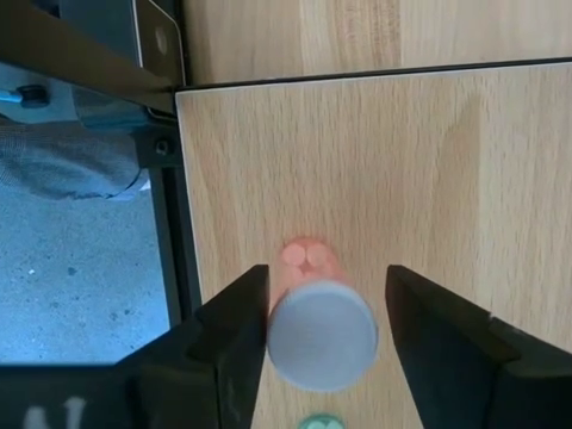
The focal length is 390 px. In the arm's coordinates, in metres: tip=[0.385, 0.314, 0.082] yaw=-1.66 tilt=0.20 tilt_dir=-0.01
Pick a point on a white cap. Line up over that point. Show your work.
White cap: pixel (325, 312)
Spot straight below the gripper: (334, 279)
Gap right in the image ≈ -0.004 m
Gap up in the image ≈ 0.000 m
Image right, in the arm's axes = (cos(yaw), sin(yaw)) = (cos(-1.66), sin(-1.66)) = (-0.089, -0.996)
Image up, in the arm's axes = (-sin(yaw), cos(yaw)) = (0.996, -0.089)
Move = gap right × image right + gap up × image up = -0.004 × (-0.089, -0.996) + 0.000 × (0.996, -0.089) = (0.000, 0.004) m
New position = tip + move = (0.385, 0.314) + (0.000, 0.004) = (0.385, 0.318) m
Length of the move = √(0.000² + 0.004²) = 0.004 m
Lined up before the move (within 0.02 m)? 0.004 < 0.02, so yes
